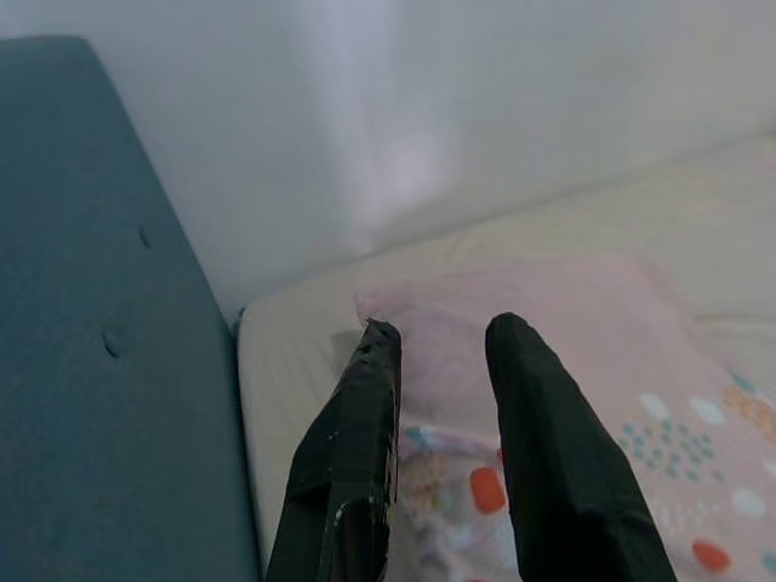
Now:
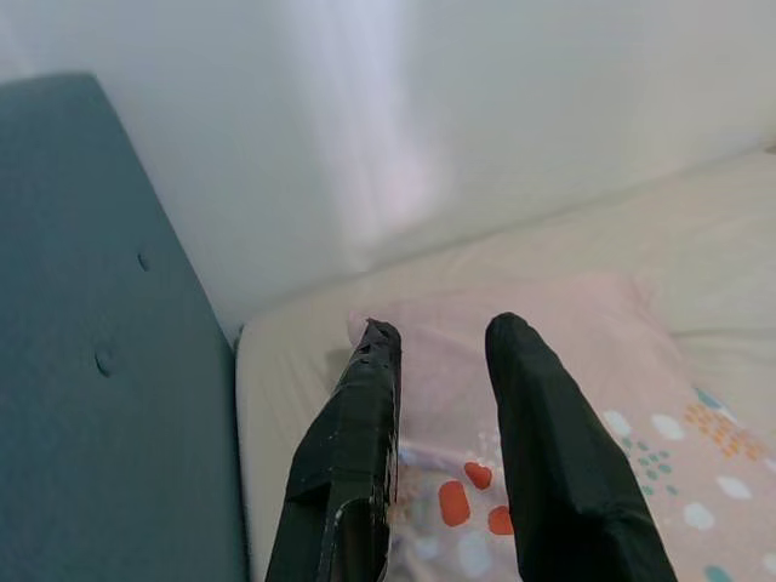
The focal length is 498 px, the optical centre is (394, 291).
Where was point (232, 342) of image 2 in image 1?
[231, 325]
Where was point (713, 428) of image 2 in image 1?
[753, 413]
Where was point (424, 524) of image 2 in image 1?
[455, 512]
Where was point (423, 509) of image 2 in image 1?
[453, 497]
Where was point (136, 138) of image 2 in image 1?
[133, 110]
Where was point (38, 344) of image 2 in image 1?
[45, 322]
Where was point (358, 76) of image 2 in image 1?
[365, 49]
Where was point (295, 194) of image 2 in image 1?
[298, 172]
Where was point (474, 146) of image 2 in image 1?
[483, 124]
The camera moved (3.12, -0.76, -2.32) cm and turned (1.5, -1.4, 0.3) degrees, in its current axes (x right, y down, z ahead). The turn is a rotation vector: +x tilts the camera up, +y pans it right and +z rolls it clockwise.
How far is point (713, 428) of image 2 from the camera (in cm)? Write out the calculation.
Match in image 1: (753, 413)
Lens distortion: small
With the camera's turn undone = (753, 413) rotated by (-1.5, 1.4, -0.3) degrees = (775, 427)
Disparity in x = 775 − 713 = 62 px
Pixels from centre = 775 − 394 = 381 px
Depth = (focal length × move right − pixels from centre × move ahead) ÷ disparity = (498 × 3.12 − 381 × (-2.32)) ÷ 62 = (1553.76 − (-883.92)) ÷ 62 = 2437.68 ÷ 62 = 39.3 cm
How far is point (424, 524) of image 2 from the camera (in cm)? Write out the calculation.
Match in image 1: (455, 512)
Lens distortion: small
With the camera's turn undone = (455, 512) rotated by (-1.5, 1.4, -0.3) degrees = (469, 528)
Disparity in x = 469 − 424 = 45 px
Pixels from centre = 469 − 394 = 75 px
Depth = (focal length × move right − pixels from centre × move ahead) ÷ disparity = (498 × 3.12 − 75 × (-2.32)) ÷ 45 = (1553.76 − (-174)) ÷ 45 = 1727.76 ÷ 45 = 38.4 cm
